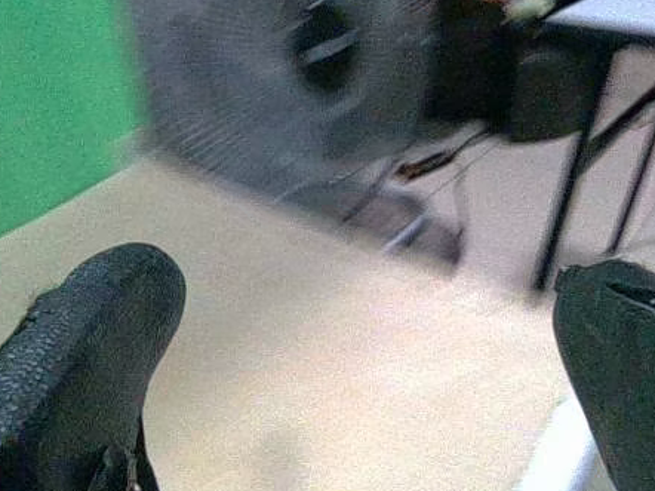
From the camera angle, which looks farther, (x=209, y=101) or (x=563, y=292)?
(x=209, y=101)

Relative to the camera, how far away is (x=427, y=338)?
11.35 inches

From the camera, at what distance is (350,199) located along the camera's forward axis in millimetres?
935

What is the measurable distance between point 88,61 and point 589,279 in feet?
1.243

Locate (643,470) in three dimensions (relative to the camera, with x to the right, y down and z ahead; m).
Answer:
(0.041, 0.029, 0.080)

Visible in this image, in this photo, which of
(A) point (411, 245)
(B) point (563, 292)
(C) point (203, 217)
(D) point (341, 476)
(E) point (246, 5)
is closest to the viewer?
(B) point (563, 292)

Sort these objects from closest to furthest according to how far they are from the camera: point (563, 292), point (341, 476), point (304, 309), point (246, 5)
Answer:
point (563, 292)
point (341, 476)
point (304, 309)
point (246, 5)

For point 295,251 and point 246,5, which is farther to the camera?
point 246,5

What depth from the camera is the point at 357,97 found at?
27.27 inches

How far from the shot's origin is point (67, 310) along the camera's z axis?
71 mm

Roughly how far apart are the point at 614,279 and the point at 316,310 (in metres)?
0.230

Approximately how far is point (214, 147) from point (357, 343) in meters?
0.363

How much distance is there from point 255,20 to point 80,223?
29.3cm

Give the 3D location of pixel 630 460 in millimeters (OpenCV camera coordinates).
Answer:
(41, 29, 82)

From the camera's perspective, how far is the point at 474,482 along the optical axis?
0.228 m

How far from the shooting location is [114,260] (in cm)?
8.4

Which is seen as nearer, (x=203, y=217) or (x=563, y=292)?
(x=563, y=292)

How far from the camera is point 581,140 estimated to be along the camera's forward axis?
0.896 m

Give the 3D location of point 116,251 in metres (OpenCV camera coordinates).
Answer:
(-0.031, 0.001, 0.087)

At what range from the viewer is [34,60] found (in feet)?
1.194

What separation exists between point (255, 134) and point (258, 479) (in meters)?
0.441

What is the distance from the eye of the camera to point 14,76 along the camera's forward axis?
35.8 centimetres

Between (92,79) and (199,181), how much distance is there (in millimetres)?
98
